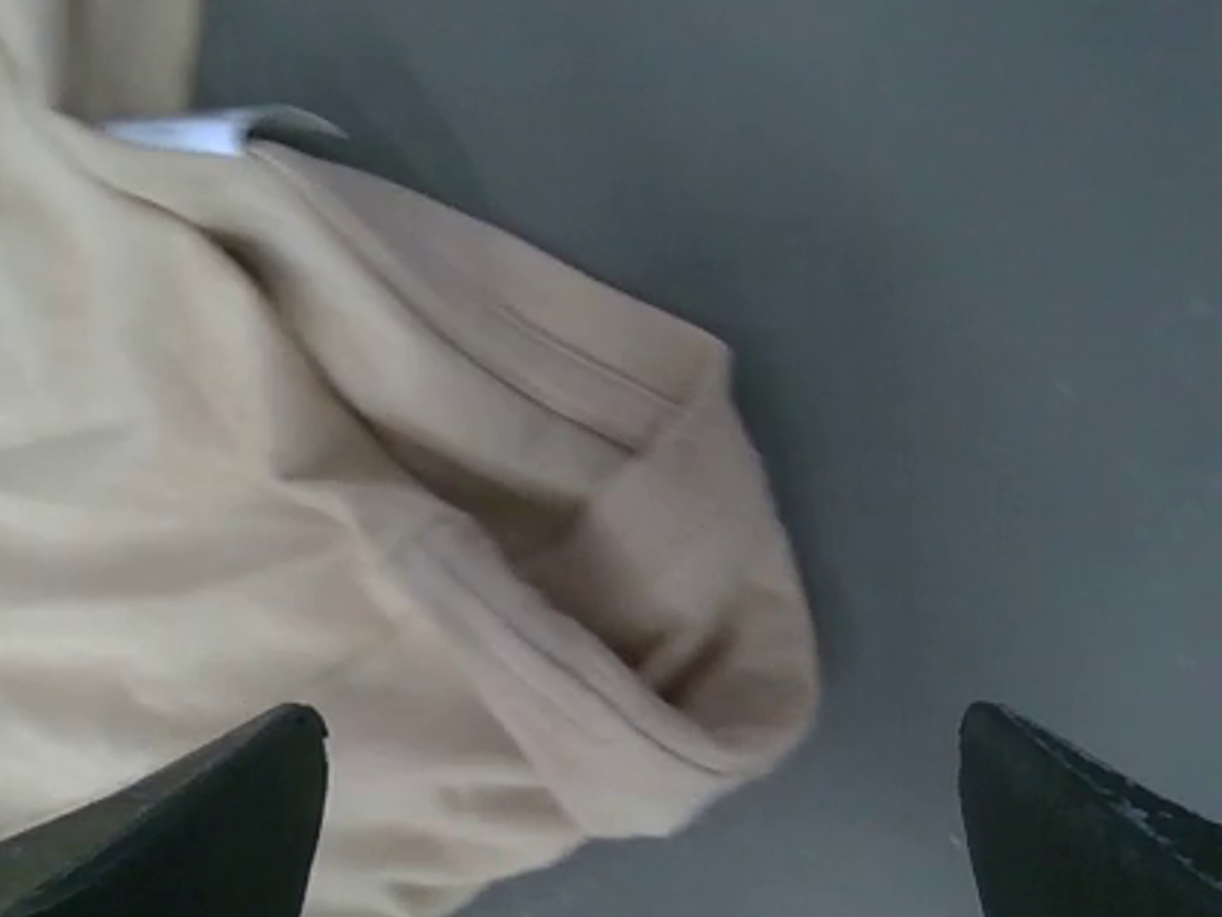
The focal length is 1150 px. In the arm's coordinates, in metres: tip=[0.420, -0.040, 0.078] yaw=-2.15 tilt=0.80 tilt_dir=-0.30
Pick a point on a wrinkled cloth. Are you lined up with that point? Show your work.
Wrinkled cloth: at (130, 446)
Spot straight below the gripper: (719, 663)
Offset right in the picture ≈ -0.118 m
Offset up in the picture ≈ 0.035 m
Picture right, in the arm's axes = (cos(yaw), sin(yaw)) = (cos(-2.15), sin(-2.15)) = (-0.547, -0.837)
Picture up, in the arm's axes = (-sin(yaw), cos(yaw)) = (0.837, -0.547)
Move = offset right × picture right + offset up × picture up = -0.118 × (-0.547, -0.837) + 0.035 × (0.837, -0.547) = (0.094, 0.080) m
Goal = tip + move = (0.420, -0.040) + (0.094, 0.080) = (0.514, 0.040) m
Distance to move = √(0.094² + 0.080²) = 0.123 m
Lined up (within 0.02 m)? 0.123 ≥ 0.02, so no
